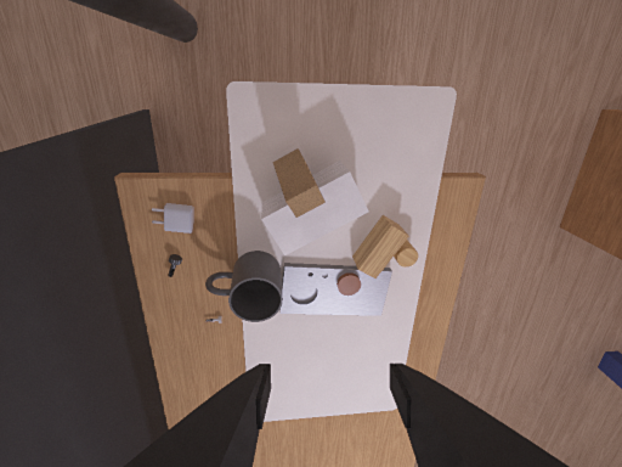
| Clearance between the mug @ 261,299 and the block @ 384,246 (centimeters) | 11.9 |
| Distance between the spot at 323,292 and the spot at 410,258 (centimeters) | 15.1 |
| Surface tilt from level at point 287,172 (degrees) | 74 |
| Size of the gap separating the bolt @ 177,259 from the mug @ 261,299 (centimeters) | 5.0 |
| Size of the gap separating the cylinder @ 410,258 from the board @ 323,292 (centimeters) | 2.3 |
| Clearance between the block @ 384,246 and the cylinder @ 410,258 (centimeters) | 0.9 |
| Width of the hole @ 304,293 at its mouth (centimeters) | 4.6 |
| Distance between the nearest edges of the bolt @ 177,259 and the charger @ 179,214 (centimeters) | 4.3 |
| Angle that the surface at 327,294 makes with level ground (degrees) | 0 |
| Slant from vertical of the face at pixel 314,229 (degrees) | 90 |
